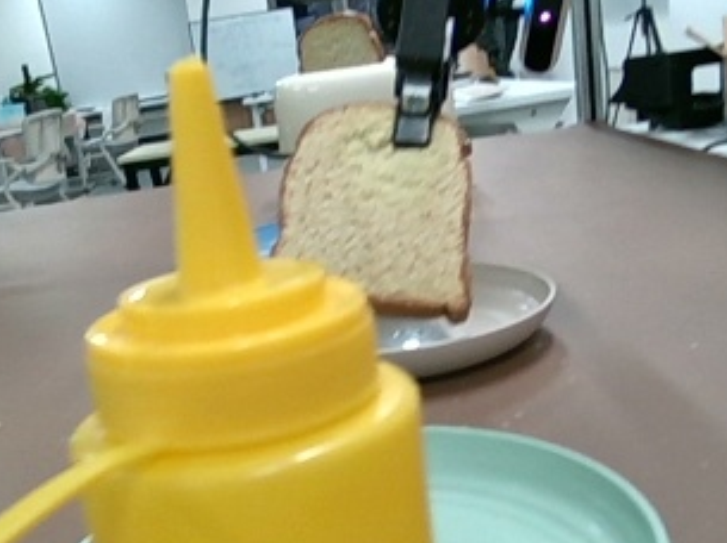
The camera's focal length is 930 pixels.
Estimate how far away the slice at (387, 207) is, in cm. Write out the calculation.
Real span ≈ 11.1 cm
Edge pixels: (283, 197), (468, 216)
Span in pixels = sqrt((468 - 283)^2 + (216 - 197)^2) = 186 px
Depth = focal length * real span / span in pixels = 930 * 11.1 / 186 = 55.5 cm
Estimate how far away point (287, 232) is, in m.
0.549
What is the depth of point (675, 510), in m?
0.342
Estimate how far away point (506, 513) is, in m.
0.340
